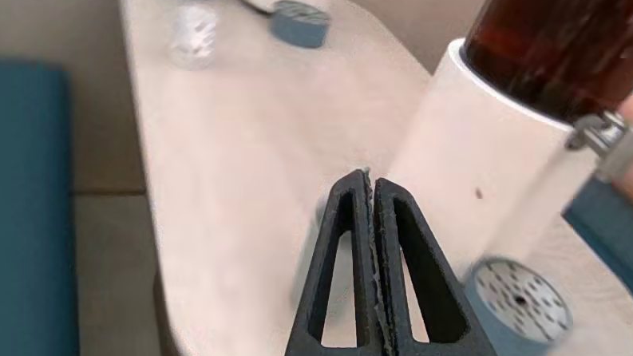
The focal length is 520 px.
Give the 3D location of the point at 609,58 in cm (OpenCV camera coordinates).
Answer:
(28.0, -11.4, 50.1)

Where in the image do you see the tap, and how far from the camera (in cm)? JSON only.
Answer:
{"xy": [608, 144], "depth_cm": 50.8}

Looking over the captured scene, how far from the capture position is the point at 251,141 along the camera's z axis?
0.789 metres

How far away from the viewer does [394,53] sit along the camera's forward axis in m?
1.276

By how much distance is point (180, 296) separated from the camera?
51.4 cm

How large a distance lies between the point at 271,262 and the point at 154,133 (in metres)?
0.268

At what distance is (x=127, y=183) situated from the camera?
182.5 centimetres

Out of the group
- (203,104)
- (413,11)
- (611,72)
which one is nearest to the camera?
(611,72)

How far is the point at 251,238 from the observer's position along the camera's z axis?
2.020ft

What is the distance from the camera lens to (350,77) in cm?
109.0

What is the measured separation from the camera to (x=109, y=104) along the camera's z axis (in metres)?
1.626

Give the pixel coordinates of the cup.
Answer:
(307, 256)

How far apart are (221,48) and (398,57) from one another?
0.444m

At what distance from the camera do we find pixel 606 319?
0.683 m

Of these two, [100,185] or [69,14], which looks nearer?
[69,14]

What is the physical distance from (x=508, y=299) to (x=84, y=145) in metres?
1.482

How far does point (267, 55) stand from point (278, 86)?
0.132 m

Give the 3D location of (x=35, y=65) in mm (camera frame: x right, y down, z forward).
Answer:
(-741, -297, 1395)

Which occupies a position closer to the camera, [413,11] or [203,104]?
[203,104]
